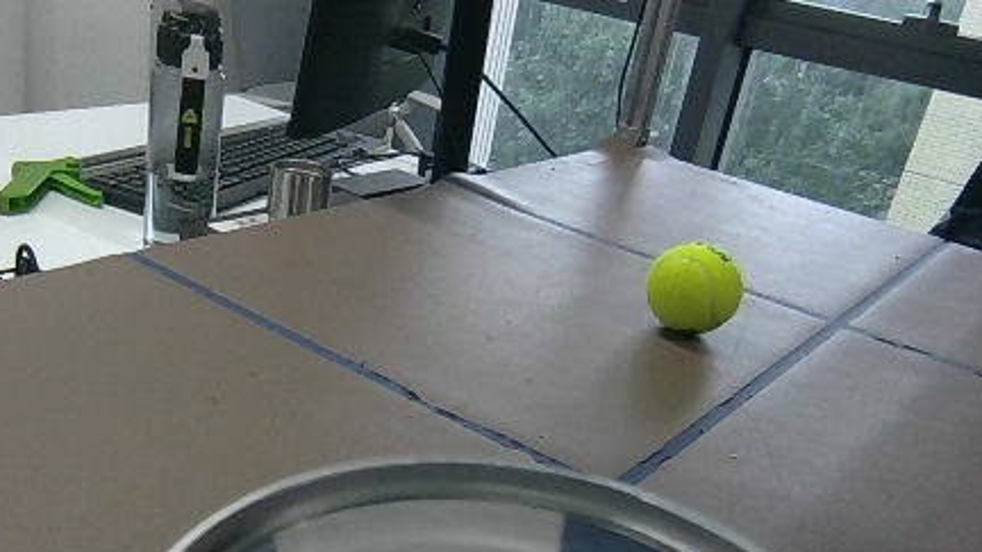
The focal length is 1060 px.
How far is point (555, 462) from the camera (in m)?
0.579
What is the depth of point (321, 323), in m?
0.703
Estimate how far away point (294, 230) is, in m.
0.865
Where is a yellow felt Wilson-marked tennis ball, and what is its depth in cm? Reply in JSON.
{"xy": [694, 285], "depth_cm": 74.7}
